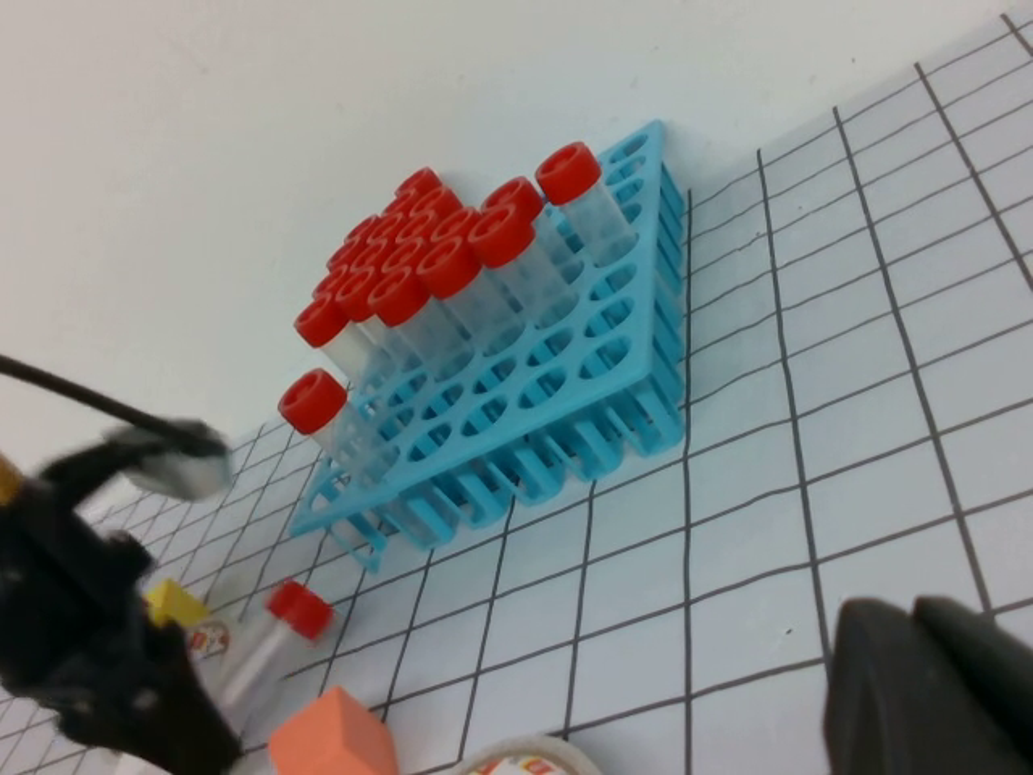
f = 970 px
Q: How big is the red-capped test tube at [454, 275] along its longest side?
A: 2.2 inches
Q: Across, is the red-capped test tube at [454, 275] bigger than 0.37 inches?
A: yes
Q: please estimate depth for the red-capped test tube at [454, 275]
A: 17.3 inches
